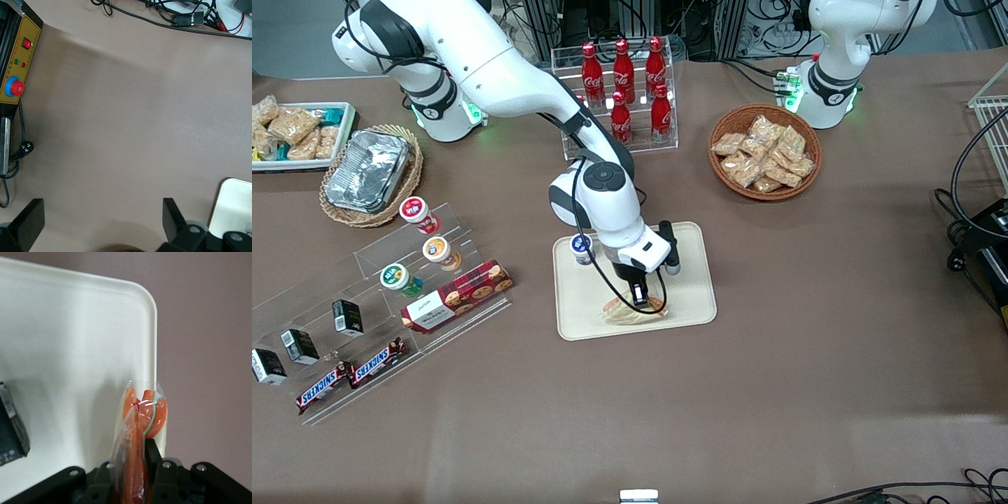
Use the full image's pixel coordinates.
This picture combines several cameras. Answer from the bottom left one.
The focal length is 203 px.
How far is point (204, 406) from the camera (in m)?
0.291
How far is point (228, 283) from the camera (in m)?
0.307
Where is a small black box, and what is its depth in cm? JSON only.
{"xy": [3, 427], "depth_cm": 17.5}
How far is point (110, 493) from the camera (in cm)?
8.6
